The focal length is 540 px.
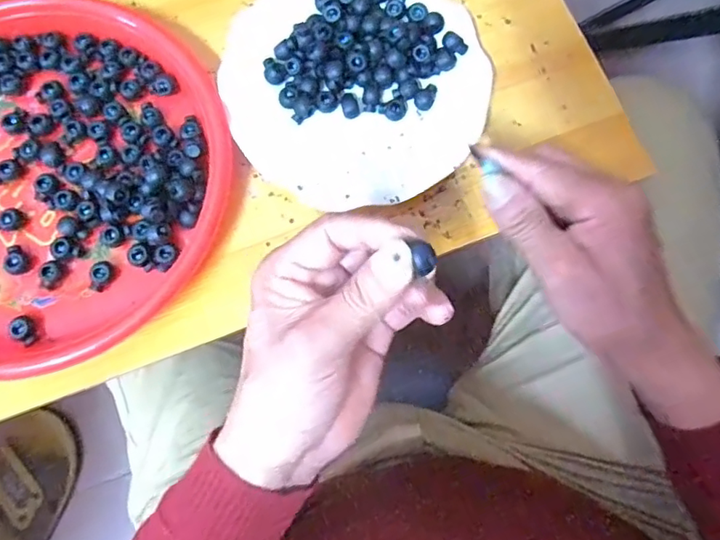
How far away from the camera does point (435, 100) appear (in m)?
0.383

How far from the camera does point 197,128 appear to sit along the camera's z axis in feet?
1.198

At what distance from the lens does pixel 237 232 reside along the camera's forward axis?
1.204 feet

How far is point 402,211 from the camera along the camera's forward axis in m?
0.379

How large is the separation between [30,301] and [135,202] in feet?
0.311

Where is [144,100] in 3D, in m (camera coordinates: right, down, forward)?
(-0.153, -0.120, 0.368)

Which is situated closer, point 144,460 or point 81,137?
point 81,137

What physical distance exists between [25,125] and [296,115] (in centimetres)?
18.8

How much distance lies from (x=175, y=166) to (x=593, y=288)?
10.13 inches

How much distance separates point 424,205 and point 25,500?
71.7 centimetres

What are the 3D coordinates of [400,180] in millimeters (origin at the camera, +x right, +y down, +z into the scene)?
(27, -61, 364)

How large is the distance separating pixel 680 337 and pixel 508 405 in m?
0.197

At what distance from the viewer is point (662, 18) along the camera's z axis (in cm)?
103.1

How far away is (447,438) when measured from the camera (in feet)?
1.386

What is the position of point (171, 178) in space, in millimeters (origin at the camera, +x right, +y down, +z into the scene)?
(-122, -60, 342)

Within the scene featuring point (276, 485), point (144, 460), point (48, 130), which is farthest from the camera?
point (144, 460)

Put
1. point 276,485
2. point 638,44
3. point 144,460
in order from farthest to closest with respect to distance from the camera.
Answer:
point 638,44, point 144,460, point 276,485

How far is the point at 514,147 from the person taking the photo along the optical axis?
39.2 centimetres

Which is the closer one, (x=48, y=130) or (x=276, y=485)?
(x=276, y=485)

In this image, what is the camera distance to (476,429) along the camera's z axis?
450 mm

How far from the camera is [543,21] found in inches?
16.02

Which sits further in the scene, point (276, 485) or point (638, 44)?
point (638, 44)

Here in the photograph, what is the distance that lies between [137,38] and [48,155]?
0.104m
